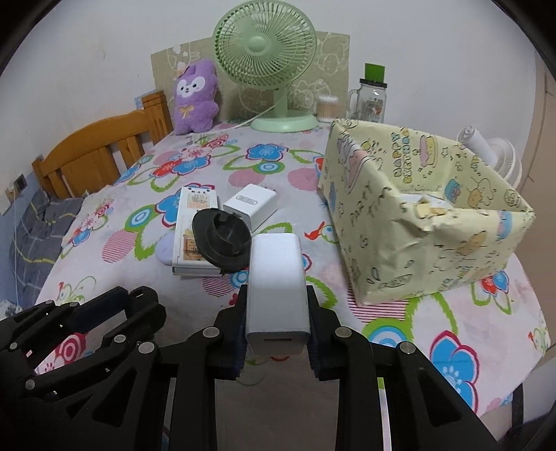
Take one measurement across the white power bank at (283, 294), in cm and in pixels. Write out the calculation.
Physical size ≈ 2.6 cm
Opposite edges: (247, 294), (306, 294)
Apparent size = 306 - 247 = 59 px
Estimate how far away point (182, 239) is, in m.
0.17
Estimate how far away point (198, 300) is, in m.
0.17
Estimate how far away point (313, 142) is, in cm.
39.4
